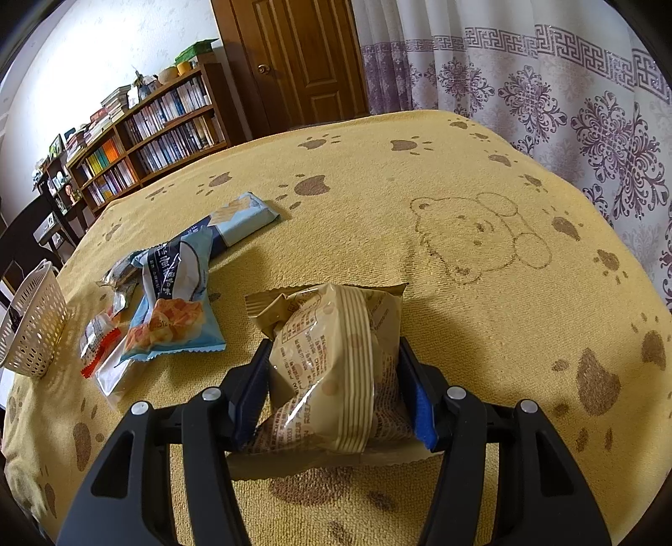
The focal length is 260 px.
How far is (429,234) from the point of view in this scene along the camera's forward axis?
0.18 meters

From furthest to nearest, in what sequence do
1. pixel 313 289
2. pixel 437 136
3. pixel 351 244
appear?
pixel 437 136 > pixel 351 244 > pixel 313 289

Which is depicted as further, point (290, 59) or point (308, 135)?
point (290, 59)

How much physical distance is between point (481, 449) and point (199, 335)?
5.71 inches

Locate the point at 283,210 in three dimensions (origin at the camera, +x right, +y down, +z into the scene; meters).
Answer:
(-0.048, -0.063, 0.235)

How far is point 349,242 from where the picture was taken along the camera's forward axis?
0.612 ft

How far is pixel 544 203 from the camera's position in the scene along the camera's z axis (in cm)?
18.1

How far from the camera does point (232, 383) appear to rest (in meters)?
0.08

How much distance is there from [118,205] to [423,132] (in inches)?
23.70

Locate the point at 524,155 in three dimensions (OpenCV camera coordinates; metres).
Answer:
(0.256, -0.163, 0.248)

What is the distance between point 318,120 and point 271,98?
0.34 m

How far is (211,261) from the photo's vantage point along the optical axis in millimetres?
205

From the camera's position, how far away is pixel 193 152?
135.5 centimetres

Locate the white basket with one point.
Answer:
(33, 332)

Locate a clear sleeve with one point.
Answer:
[114, 374]

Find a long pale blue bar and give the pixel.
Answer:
(243,218)

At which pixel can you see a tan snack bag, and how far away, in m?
[332, 369], 0.078 m

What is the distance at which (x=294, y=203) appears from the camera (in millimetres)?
240

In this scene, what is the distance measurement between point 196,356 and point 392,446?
129 mm

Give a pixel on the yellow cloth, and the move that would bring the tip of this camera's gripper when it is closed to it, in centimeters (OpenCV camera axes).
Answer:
(420,176), offset (8.6, -13.7, 10.6)

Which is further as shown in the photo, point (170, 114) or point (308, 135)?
point (170, 114)

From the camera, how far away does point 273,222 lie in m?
0.22
